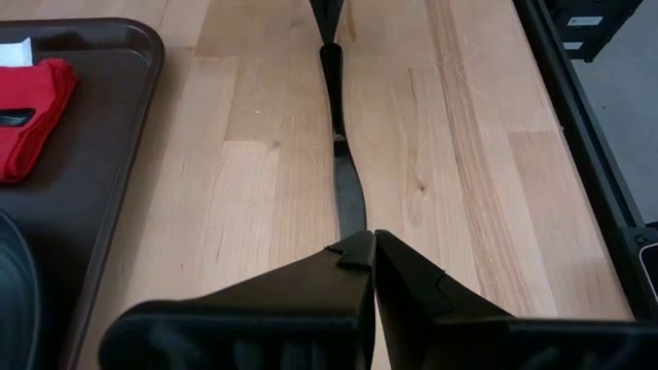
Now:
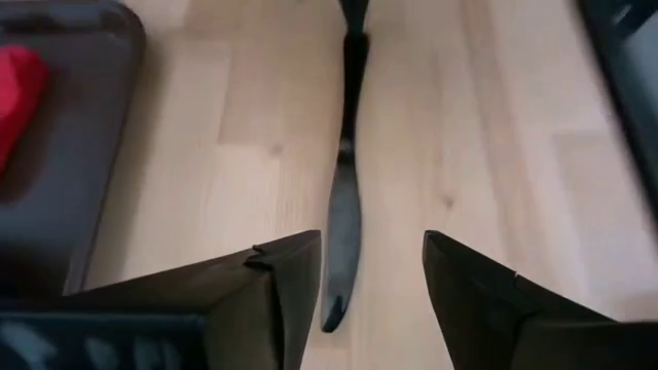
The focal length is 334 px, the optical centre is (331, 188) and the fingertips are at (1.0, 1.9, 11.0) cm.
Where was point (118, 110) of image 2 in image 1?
[141, 111]
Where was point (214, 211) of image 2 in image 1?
[220, 194]
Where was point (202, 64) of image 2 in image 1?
[211, 76]
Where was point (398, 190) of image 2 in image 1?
[380, 176]
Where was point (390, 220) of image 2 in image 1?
[374, 200]
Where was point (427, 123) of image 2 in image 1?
[403, 123]
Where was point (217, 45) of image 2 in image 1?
[224, 61]
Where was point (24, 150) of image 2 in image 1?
[55, 145]
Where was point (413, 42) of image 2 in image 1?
[391, 58]
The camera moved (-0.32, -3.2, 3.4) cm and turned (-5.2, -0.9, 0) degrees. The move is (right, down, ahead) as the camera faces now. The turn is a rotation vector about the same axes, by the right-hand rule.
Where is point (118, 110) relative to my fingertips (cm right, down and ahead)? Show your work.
In image 1: (141, 111)
Lens distortion: small
Without the rotation = (141, 111) rotated by (5.2, 0.9, 0) degrees = (143, 79)
Disparity in y = 79 − 110 = -31 px
Pixels from centre = 79 − 188 = -109 px
Depth = (focal length × move down − pixels from centre × move ahead) / disparity = (334 × (-3.2) − (-109) × 3.4) / (-31) = (-1068.8 − (-370.6)) / (-31) = -698.2 / (-31) = 22.5 cm
Right of the camera ≈ -14.5 cm
Down from the camera ≈ -5.3 cm
Offset = (right, down, depth) − fingertips = (-14.5, -5.3, 22.5) − (1.0, 1.9, 11.0) = (-15.5, -7.2, 11.5) cm
Is that point where the fingertips would close? no
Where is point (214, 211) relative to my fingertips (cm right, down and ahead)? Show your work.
In image 1: (220, 194)
Lens distortion: small
Without the rotation = (220, 194) rotated by (5.2, 0.9, 0) degrees = (226, 164)
Disparity in y = 164 − 211 = -47 px
Pixels from centre = 164 − 188 = -24 px
Depth = (focal length × move down − pixels from centre × move ahead) / disparity = (334 × (-3.2) − (-24) × 3.4) / (-47) = (-1068.8 − (-81.6)) / (-47) = -987.2 / (-47) = 21.0 cm
Right of the camera = (x − centre x) × depth / focal length = (214 − 331) × 21.0 / 334 = -7.4 cm
Down from the camera = (y − centre y) × depth / focal length = (211 − 188) × 21.0 / 334 = 1.4 cm
Offset = (right, down, depth) − fingertips = (-7.4, 1.4, 21.0) − (1.0, 1.9, 11.0) = (-8.4, -0.5, 10.0) cm
Is that point where the fingertips would close? no
